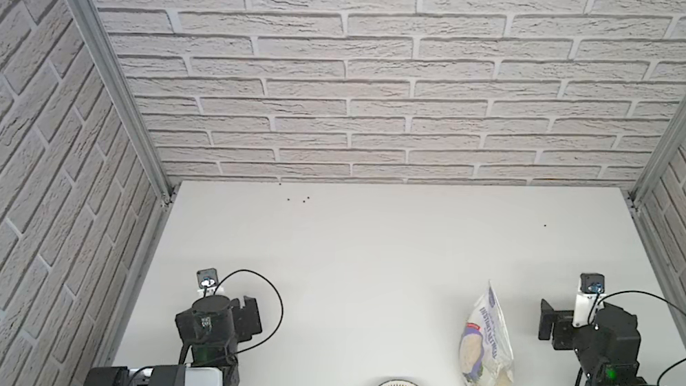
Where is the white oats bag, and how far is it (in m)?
(486, 351), 0.812 m
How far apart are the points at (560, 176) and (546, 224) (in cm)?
14.2
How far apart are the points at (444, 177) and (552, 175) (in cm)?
26.7
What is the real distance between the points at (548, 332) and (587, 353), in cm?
9.7
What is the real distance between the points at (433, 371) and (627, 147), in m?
0.703
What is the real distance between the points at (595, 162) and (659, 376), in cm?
66.0
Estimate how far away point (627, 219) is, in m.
1.188
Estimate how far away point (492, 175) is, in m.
1.228
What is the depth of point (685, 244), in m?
1.090
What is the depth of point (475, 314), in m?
0.850
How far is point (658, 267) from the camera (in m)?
1.116
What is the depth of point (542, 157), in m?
1.185
